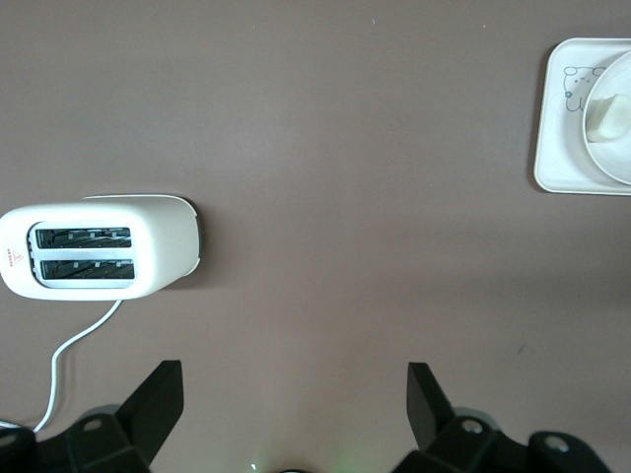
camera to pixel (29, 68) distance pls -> ~61.4 centimetres
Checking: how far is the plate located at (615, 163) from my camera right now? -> ~57.7 centimetres
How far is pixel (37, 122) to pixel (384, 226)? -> ~59.7 centimetres
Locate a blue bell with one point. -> Can't see any blue bell
